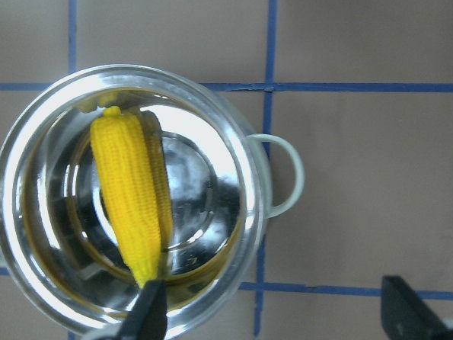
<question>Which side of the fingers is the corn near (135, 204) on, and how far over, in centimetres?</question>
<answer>left: 12.0</answer>
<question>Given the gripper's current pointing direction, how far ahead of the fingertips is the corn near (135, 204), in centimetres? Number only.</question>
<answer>18.2</answer>
